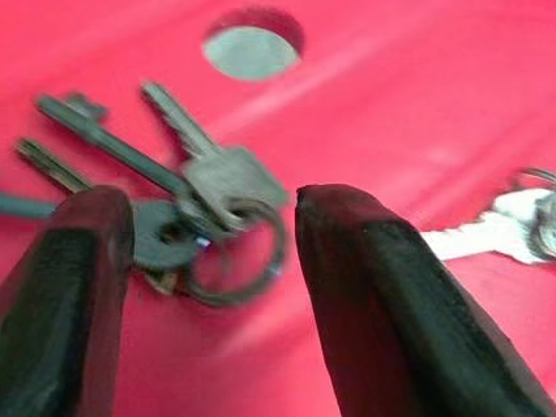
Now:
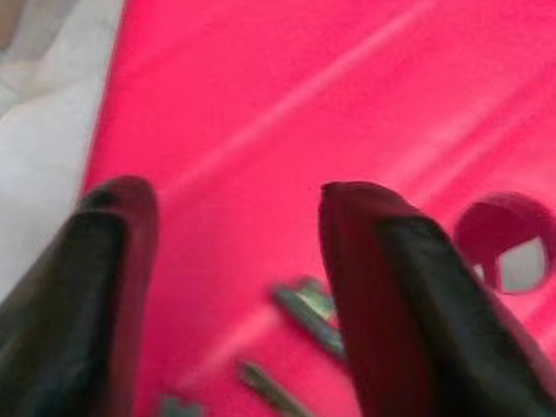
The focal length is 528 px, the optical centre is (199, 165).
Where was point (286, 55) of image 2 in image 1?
out of view
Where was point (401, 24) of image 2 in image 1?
out of view
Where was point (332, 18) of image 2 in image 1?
out of view
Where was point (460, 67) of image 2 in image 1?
out of view
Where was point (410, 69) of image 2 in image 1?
out of view
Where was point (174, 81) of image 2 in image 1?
out of view
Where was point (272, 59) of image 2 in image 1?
out of view
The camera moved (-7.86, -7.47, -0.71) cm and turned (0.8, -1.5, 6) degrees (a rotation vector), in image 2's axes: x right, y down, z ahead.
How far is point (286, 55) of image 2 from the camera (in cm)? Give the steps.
Same point in image 1: out of view, so can't triangulate
Depth by eye ≈ 19.3 cm
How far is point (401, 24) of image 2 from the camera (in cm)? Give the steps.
Same point in image 1: out of view, so can't triangulate
Depth by eye ≈ 19.8 cm
